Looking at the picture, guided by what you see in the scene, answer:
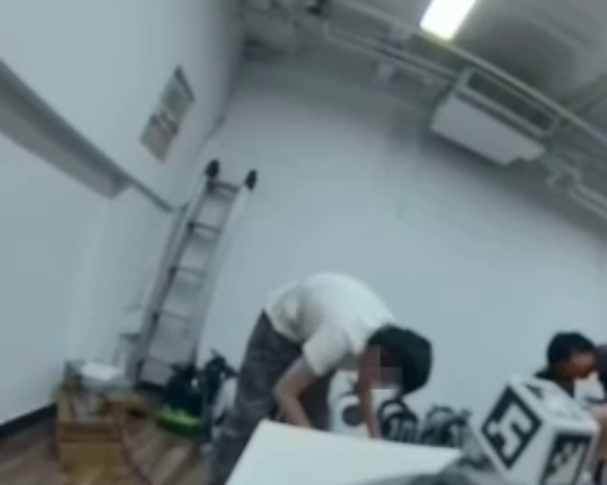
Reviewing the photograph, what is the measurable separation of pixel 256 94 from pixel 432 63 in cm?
157.3

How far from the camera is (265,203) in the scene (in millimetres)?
3028

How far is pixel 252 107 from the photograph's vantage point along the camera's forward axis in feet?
10.476

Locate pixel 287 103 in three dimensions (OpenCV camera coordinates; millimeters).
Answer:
(-188, -1270, 3197)

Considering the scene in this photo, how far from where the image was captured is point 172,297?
9.299ft

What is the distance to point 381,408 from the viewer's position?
243.2 cm

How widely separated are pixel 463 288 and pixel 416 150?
4.673ft

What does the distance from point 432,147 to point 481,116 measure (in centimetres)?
67.1

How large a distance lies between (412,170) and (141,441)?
3.015 meters

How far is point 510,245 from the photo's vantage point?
2975mm

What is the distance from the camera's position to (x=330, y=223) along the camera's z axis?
3.007 m

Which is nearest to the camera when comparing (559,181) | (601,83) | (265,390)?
(265,390)

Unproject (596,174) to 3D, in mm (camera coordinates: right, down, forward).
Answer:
(3150, -947, 2821)

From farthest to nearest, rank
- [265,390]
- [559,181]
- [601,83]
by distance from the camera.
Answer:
[559,181], [601,83], [265,390]

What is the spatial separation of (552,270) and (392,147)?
2157 mm

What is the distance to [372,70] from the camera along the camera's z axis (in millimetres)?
3258

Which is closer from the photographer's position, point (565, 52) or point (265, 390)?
point (265, 390)

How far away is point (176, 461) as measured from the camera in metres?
1.821

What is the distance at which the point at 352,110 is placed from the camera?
318.9 centimetres

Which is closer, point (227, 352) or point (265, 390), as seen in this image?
point (265, 390)

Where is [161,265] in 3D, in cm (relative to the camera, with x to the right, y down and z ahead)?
(-113.5, 15.9, 281.1)

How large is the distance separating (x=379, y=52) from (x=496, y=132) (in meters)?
1.214

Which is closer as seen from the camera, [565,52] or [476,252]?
[565,52]
